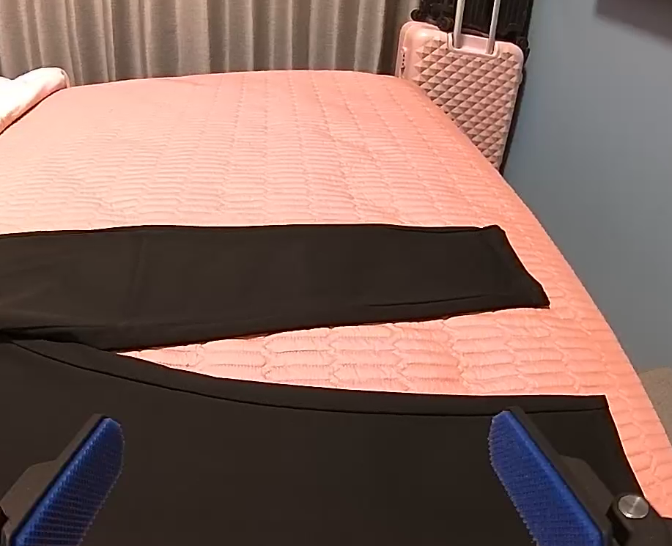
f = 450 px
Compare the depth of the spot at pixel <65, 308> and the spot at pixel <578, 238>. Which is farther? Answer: The spot at pixel <578, 238>.
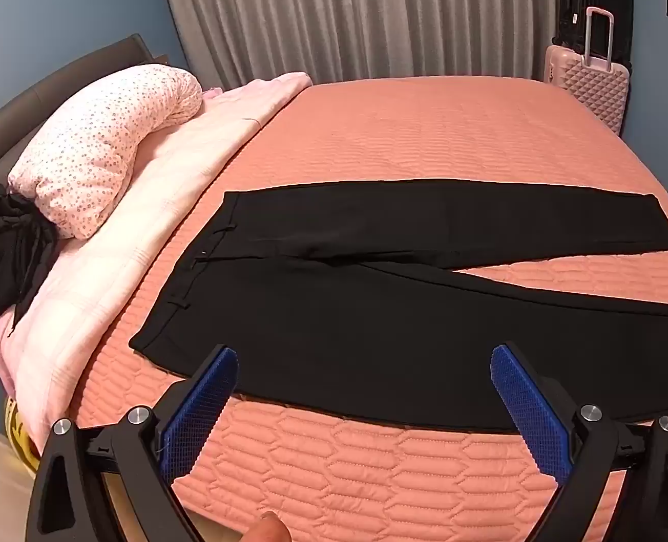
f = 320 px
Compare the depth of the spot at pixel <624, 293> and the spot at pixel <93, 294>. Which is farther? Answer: The spot at pixel <93, 294>.
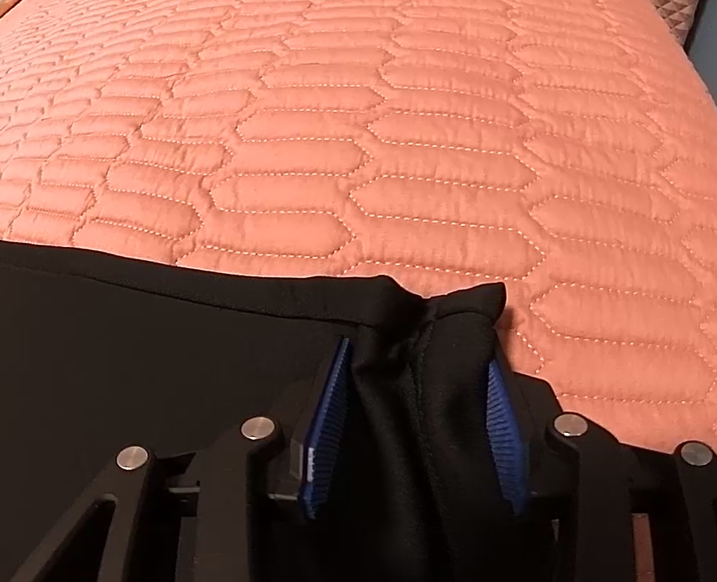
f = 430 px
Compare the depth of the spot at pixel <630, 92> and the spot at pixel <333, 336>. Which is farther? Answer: The spot at pixel <630, 92>.
